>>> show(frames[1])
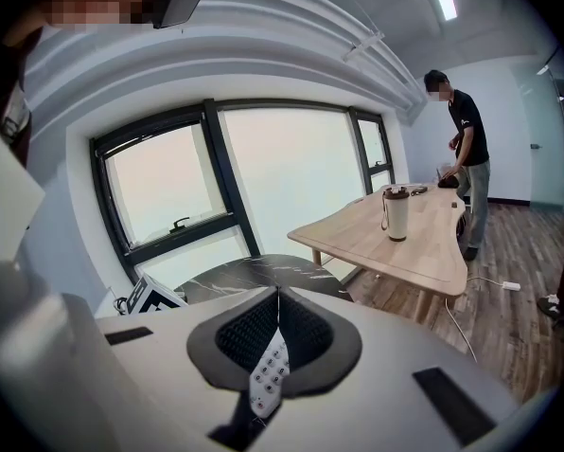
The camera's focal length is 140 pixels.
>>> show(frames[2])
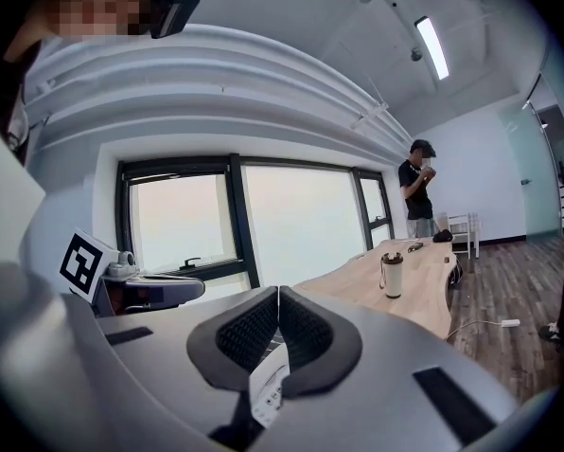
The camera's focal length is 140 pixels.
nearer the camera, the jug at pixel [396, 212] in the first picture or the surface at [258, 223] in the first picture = jug at pixel [396, 212] in the first picture
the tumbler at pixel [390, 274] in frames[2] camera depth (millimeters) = 491
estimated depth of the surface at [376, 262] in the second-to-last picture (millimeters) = 396
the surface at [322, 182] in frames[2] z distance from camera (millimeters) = 1656
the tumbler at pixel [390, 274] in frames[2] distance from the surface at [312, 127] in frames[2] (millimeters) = 1351
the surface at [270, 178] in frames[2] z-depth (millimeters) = 1331
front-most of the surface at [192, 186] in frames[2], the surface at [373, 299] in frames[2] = surface at [373, 299] in frames[2]
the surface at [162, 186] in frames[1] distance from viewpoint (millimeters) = 807
